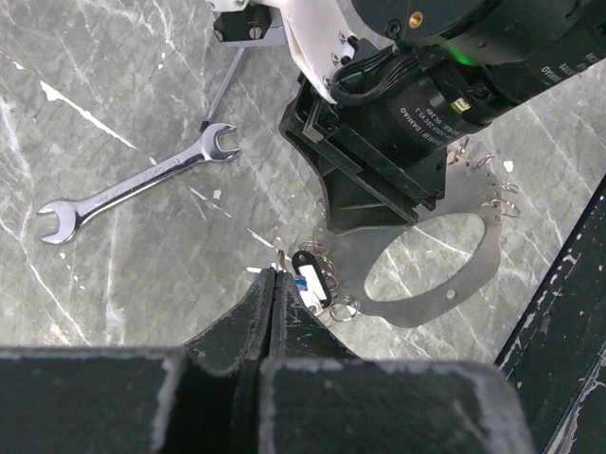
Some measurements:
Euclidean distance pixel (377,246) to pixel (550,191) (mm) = 156
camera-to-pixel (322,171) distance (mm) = 241
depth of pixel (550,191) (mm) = 345
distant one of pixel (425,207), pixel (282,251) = pixel (282,251)
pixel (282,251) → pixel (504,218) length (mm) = 184
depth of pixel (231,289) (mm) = 315
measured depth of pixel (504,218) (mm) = 338
